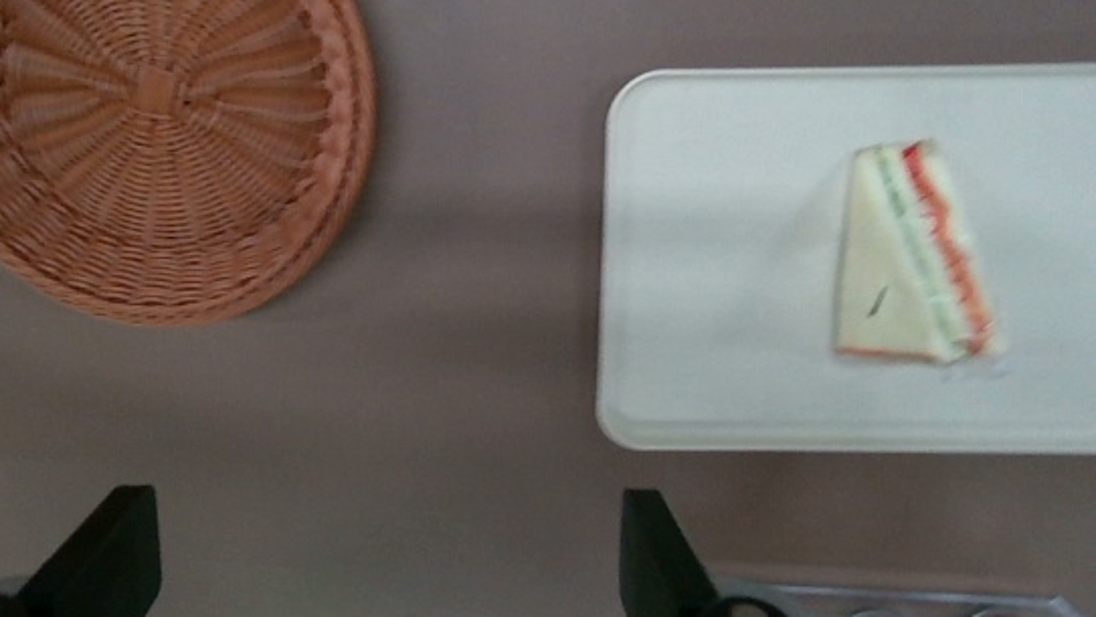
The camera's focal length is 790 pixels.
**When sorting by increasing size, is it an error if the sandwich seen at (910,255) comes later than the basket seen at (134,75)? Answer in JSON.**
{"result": "yes"}

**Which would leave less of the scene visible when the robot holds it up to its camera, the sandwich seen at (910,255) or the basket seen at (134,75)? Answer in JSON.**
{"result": "the basket"}

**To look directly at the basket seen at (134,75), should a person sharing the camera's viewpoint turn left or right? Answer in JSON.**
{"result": "left"}

